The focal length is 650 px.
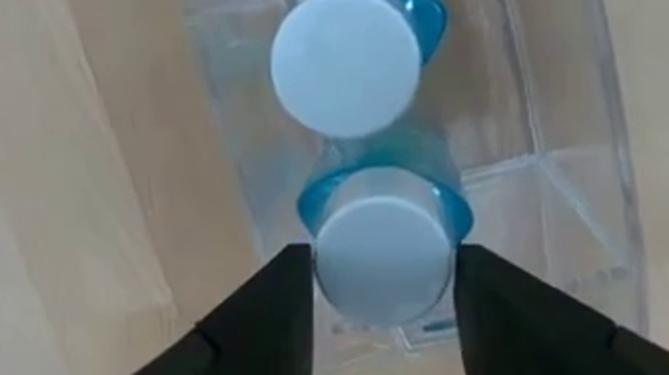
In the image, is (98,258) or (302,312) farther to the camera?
(98,258)

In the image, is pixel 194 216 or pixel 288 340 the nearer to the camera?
pixel 288 340

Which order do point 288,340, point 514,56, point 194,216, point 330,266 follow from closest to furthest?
point 288,340 → point 330,266 → point 514,56 → point 194,216

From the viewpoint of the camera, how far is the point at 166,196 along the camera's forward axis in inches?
8.20

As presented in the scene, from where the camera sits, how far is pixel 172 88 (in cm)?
19.7

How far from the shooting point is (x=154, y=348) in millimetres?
226

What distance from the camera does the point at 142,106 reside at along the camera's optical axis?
7.86 inches

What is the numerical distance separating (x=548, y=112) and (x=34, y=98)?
0.158m

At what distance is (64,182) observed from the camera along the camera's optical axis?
210mm

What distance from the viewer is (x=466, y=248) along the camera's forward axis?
105mm

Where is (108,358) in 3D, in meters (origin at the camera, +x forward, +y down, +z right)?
(0.229, 0.060, -0.080)

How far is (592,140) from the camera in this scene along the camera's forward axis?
0.190 meters

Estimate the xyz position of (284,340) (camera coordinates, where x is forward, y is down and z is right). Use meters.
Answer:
(0.073, 0.017, -0.006)

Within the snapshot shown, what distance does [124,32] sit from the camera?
193mm

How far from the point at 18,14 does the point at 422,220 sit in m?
0.155

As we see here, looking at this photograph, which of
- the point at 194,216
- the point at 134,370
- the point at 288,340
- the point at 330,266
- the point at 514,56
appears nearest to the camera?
the point at 288,340

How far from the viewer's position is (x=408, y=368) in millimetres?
219

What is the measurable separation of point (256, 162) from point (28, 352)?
11.2 cm

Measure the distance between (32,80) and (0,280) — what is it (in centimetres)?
7.3

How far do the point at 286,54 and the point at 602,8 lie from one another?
120mm

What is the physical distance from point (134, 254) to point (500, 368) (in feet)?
0.513

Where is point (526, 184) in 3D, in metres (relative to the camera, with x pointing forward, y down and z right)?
(0.196, -0.001, 0.058)
